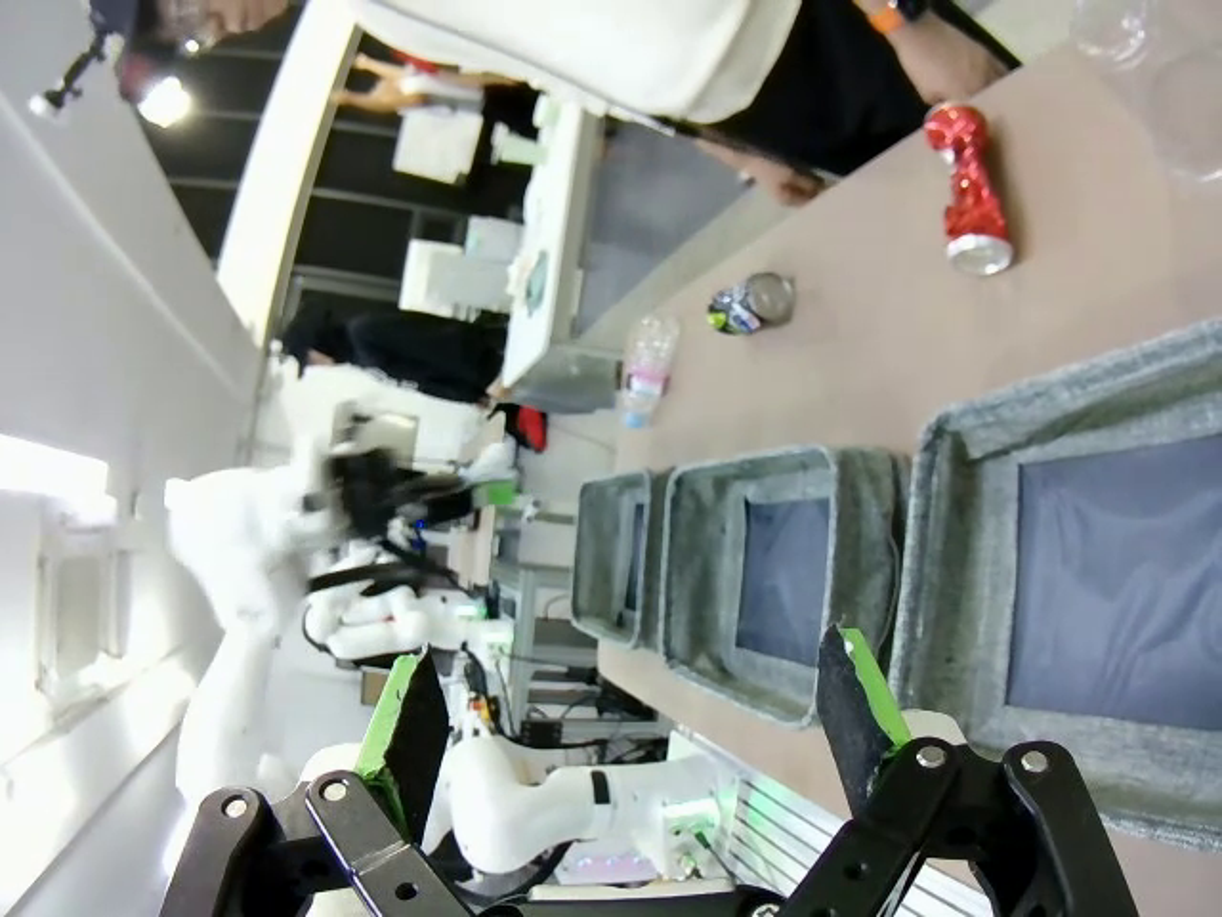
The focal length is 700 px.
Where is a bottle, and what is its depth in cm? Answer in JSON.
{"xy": [659, 352], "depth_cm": 100.0}
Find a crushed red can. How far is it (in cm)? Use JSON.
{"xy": [957, 128], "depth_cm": 42.3}
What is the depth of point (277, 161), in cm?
534.7
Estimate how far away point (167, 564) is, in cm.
355.2
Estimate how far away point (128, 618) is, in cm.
289.4
